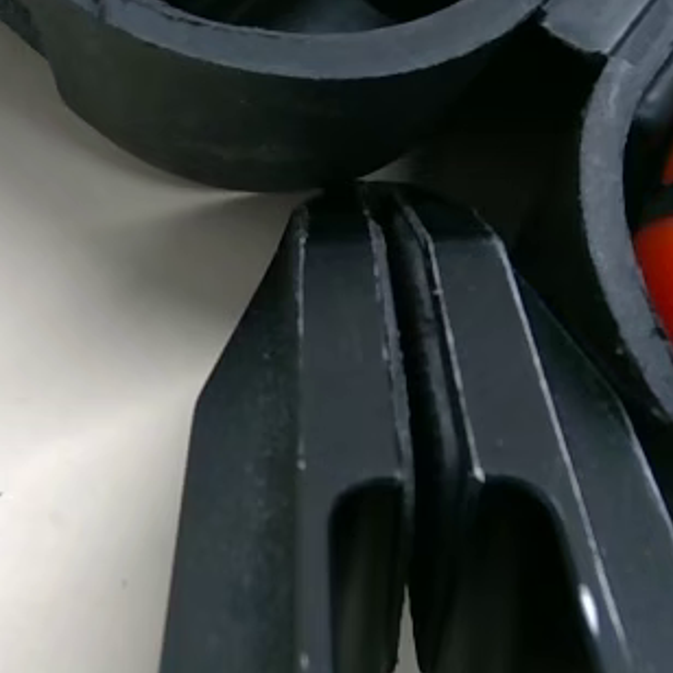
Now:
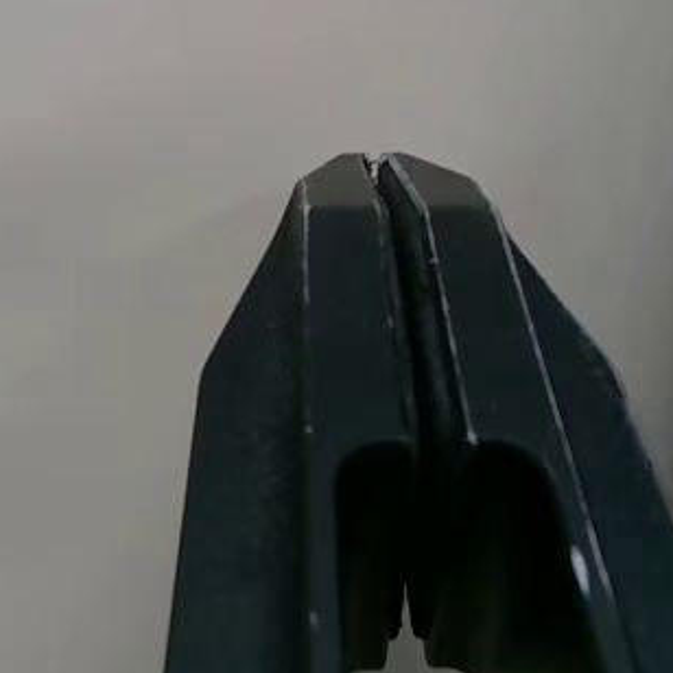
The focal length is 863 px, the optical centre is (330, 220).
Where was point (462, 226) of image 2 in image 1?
on the gripper
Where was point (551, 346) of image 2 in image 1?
on the gripper
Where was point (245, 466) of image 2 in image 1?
on the gripper
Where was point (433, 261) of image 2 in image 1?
on the gripper
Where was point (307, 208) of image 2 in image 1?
on the gripper
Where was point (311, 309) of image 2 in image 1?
on the gripper
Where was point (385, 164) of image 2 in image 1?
on the gripper
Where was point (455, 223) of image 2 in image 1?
on the gripper
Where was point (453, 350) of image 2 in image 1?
on the gripper
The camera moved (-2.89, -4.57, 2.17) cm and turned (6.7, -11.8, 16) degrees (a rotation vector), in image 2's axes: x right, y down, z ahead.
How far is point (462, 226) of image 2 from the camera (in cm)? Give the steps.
Same point in image 1: it moves with the camera, so can't triangulate
Estimated depth ≈ 7.1 cm
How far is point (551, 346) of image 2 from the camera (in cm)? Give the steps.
Same point in image 1: it moves with the camera, so can't triangulate
Estimated depth ≈ 6.4 cm
